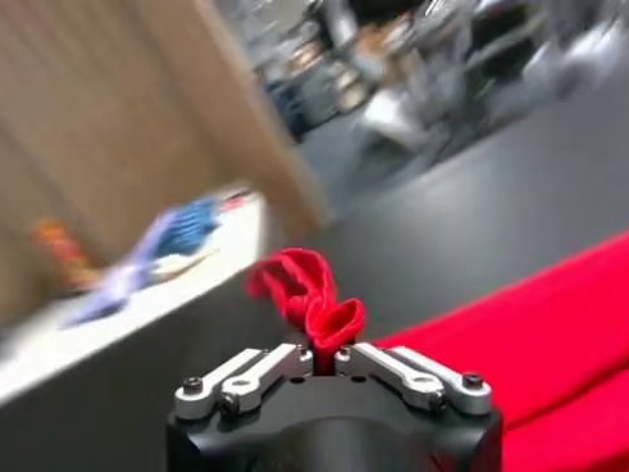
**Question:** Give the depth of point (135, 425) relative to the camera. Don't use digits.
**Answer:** Seventeen inches

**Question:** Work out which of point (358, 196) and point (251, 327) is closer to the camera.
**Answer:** Point (251, 327)

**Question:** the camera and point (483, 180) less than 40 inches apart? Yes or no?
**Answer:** Yes

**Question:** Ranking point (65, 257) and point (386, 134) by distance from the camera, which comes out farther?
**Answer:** Point (386, 134)

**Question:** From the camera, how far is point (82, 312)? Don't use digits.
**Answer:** Thirty-four inches

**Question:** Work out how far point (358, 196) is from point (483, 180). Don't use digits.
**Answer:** Ninety-eight inches

